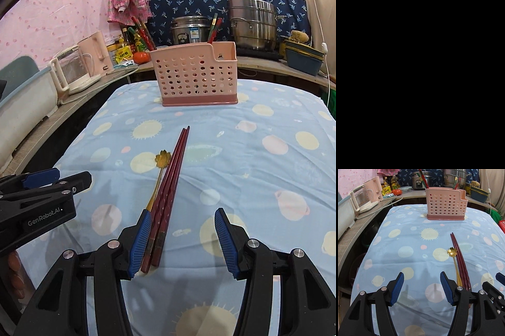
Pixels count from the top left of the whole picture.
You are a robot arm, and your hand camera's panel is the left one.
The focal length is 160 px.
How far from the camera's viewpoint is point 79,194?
242 millimetres

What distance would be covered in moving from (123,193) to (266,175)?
202mm

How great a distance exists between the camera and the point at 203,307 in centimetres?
10.6

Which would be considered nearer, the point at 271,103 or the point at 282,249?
the point at 282,249

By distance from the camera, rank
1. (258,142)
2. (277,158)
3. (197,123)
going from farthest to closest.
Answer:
(197,123) → (258,142) → (277,158)

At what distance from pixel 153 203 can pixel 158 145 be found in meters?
0.116

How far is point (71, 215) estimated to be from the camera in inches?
3.75

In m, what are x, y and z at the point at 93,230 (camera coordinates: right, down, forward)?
(-0.105, 0.084, 0.191)

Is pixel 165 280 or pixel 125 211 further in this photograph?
pixel 125 211

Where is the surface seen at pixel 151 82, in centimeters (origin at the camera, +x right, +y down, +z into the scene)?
(-6.8, -32.2, 54.6)

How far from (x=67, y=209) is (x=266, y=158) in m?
0.246

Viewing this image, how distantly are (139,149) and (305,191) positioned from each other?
0.273 metres

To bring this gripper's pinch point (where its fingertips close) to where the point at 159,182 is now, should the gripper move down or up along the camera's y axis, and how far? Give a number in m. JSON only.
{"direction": "up", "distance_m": 0.021}

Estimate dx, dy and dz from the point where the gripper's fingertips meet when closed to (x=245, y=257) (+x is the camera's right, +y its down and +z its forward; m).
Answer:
(0.025, 0.004, -0.062)

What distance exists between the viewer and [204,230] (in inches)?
6.36

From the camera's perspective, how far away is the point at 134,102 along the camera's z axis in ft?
1.467

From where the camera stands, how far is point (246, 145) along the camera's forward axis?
231 millimetres

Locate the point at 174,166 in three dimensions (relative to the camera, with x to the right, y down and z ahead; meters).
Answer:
(0.010, -0.003, 0.232)

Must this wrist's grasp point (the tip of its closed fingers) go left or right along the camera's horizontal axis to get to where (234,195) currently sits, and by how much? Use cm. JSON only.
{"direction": "right", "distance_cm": 6.7}

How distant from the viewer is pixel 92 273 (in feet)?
0.207

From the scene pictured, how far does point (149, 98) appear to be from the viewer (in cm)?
44.0

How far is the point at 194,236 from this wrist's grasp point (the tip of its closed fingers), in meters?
0.049

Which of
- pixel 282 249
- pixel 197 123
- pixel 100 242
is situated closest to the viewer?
pixel 282 249

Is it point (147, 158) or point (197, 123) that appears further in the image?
point (197, 123)

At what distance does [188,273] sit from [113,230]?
108 mm

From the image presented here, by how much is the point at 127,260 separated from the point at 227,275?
0.111 m

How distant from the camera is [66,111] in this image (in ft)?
1.349
